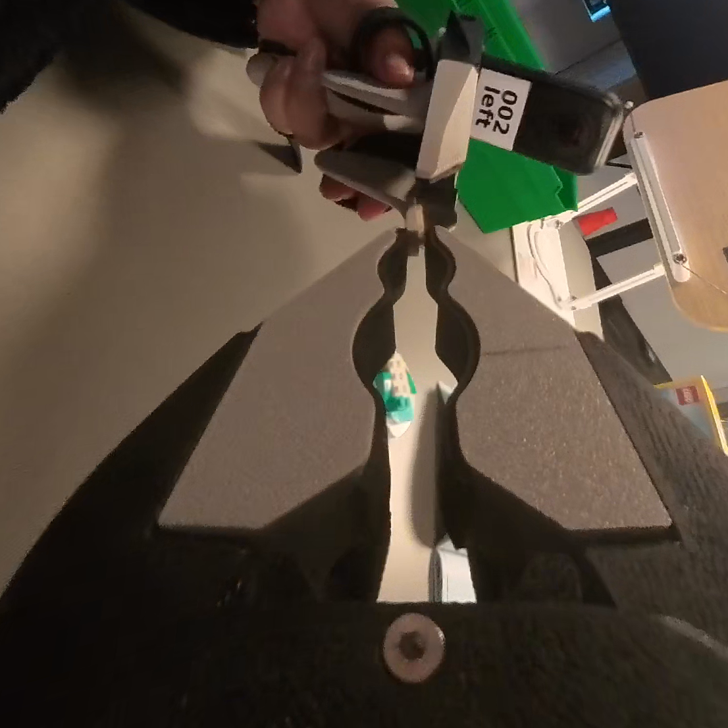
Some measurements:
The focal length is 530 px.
pixel column 691, row 260 ↔ pixel column 599, row 352 distance (mm): 552
straight-line distance pixel column 170, row 131 to pixel column 160, row 432 (mm): 241
closer to viewer pixel column 691, row 260 vs pixel column 386, row 447: pixel column 386, row 447
pixel column 649, row 13 z-depth (mm): 1197
